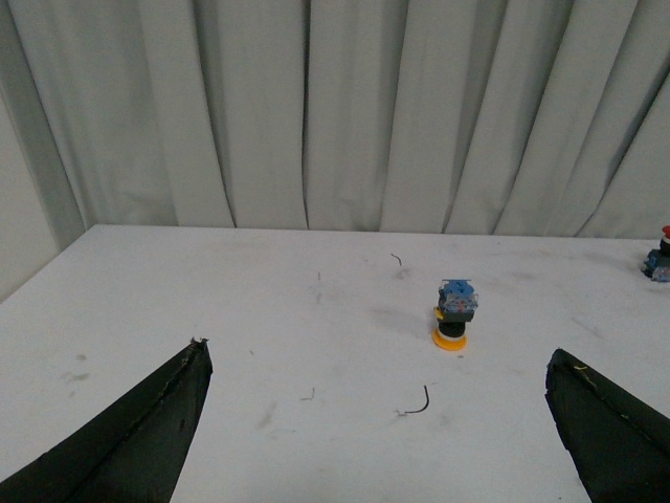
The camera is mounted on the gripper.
- Is the spot at pixel x=17, y=163 more distant from the camera than 20 cm?
= Yes
- Estimate how far the spot at pixel x=406, y=419 lies from the spot at pixel x=325, y=379 in the physical scene. Measure in centimetres.
= 9.0
- Is the spot at pixel x=325, y=379 or the spot at pixel x=358, y=234 the nearer one?
= spot at pixel x=325, y=379
- The spot at pixel x=83, y=160 — depth (centimetres)?
= 63.3
- What's the distance to the spot at pixel x=365, y=344 from the camera position (centimetres)?
= 47.5
- Give the depth of the spot at pixel x=406, y=419 relative to the camera. Measure in centimetres.
= 38.8
- What's the depth of the spot at pixel x=387, y=286 in this frame (centimetres)?
= 57.1
- So how far is the spot at pixel x=17, y=163 from the spot at pixel x=387, y=286 (centimetres)?
= 51.6
